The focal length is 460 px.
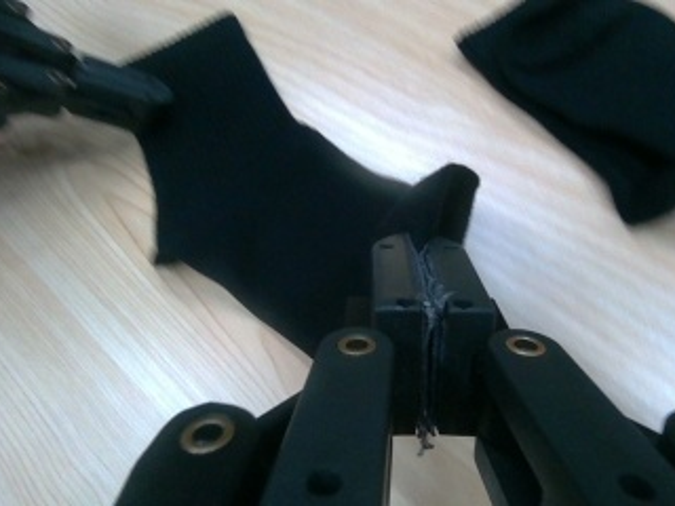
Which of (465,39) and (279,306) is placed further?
(465,39)

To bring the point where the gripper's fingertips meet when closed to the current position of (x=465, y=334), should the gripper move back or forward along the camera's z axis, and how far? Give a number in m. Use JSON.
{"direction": "back", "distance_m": 0.035}

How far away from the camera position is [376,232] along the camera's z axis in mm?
184

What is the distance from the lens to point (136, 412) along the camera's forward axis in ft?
0.584

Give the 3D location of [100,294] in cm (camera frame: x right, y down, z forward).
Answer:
(-10.2, 1.8, 20.4)

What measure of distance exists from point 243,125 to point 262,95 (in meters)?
0.020

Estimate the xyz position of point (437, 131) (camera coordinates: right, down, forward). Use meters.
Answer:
(0.046, -0.055, 0.206)

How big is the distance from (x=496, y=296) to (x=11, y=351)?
0.200 meters

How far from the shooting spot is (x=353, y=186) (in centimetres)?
19.9

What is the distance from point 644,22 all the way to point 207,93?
21.0 centimetres

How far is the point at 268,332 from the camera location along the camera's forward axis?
0.181 m

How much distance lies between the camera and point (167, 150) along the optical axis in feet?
0.747

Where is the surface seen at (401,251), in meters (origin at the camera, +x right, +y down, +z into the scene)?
(0.015, 0.000, 0.103)

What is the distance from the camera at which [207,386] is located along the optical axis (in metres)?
0.177

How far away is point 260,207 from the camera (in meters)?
0.205

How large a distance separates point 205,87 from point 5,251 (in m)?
0.123

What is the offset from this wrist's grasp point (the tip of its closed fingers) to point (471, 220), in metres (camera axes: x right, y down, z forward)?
(0.038, -0.020, 0.073)

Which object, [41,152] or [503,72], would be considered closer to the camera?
[503,72]

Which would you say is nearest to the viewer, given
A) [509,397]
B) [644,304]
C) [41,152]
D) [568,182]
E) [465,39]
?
[509,397]

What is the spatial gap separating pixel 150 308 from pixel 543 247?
16.1cm

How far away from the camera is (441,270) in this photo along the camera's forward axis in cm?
9.1

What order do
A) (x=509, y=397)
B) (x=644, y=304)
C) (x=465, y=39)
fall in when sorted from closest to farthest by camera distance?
(x=509, y=397) < (x=644, y=304) < (x=465, y=39)

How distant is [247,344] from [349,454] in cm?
13.5

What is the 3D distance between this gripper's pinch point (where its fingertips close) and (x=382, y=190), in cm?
9.0

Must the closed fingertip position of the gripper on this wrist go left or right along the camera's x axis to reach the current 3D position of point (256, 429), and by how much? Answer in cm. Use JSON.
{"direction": "left", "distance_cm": 2.7}

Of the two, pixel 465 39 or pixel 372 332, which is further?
pixel 465 39

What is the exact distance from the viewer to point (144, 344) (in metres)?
0.190
